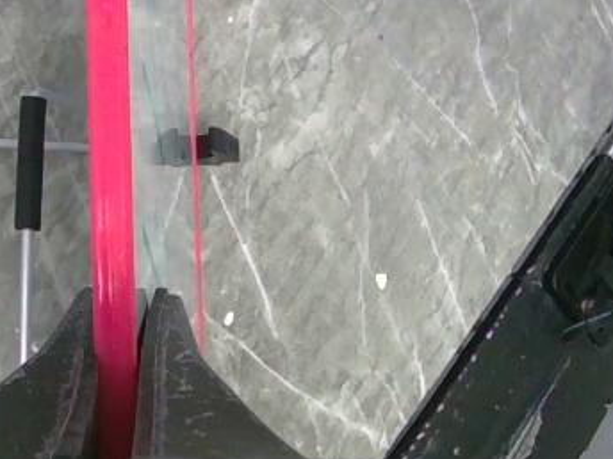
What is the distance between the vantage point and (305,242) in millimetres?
460

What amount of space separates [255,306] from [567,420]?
24.8cm

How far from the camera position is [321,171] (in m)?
0.470

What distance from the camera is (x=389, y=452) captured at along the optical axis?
482 millimetres

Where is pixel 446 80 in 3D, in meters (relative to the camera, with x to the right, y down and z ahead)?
(0.089, -0.098, 0.528)

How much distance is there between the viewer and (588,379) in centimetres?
57.1

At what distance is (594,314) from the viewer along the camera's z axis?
56.1cm

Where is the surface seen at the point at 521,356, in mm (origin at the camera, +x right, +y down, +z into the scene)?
(138, 84, 542)

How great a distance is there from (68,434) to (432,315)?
44.3cm

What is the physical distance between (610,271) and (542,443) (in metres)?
0.129

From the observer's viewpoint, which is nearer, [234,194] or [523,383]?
[234,194]

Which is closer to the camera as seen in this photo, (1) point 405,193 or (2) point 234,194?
(2) point 234,194

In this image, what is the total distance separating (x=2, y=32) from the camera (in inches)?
14.58

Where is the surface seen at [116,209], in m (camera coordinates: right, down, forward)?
(-0.027, -0.003, 0.107)

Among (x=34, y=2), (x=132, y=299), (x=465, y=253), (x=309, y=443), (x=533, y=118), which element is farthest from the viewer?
(x=533, y=118)

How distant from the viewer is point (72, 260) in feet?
1.257

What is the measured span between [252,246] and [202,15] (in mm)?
135

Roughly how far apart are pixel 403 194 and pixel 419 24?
0.114m

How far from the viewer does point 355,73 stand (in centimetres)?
48.8

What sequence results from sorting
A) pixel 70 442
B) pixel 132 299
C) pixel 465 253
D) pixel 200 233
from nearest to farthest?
pixel 70 442 → pixel 132 299 → pixel 200 233 → pixel 465 253

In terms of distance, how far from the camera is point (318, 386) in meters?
0.459

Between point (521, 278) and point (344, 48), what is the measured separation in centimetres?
19.8

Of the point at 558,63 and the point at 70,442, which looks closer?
the point at 70,442
